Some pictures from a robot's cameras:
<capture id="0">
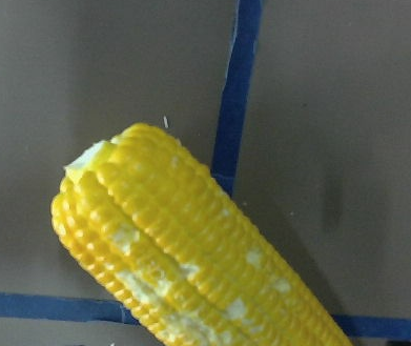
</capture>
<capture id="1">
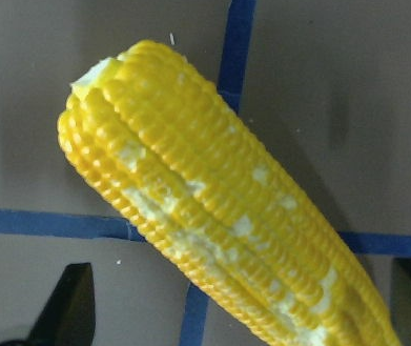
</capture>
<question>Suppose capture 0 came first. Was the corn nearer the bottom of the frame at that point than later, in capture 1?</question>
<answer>Yes.</answer>
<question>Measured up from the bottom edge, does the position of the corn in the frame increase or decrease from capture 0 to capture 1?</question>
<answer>Increase.</answer>
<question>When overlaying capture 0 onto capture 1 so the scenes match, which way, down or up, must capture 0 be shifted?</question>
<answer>Up.</answer>
